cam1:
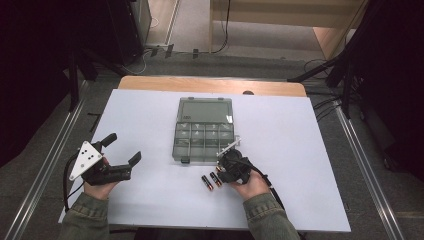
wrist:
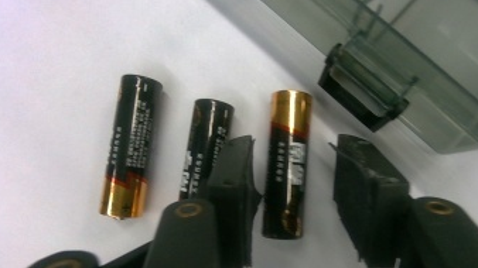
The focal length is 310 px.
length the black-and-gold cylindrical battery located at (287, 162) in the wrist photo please About 2.0 inches, I think.
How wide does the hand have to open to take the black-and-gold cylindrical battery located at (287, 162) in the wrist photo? It measures about 0.5 inches.
